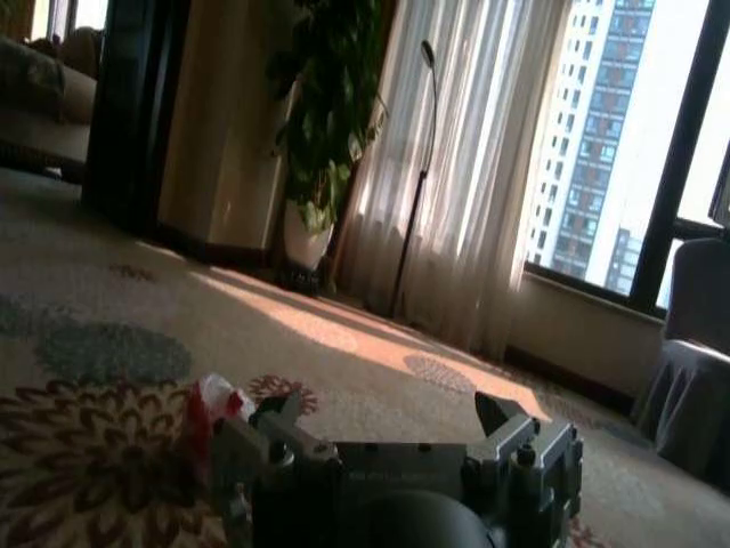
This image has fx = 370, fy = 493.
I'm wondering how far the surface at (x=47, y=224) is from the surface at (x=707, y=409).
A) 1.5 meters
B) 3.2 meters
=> B)
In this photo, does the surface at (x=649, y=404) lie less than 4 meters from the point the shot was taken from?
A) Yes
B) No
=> A)
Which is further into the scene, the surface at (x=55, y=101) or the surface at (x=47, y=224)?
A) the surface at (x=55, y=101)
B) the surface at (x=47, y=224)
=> A)
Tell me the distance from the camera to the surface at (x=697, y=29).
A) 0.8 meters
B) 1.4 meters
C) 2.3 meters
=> C)
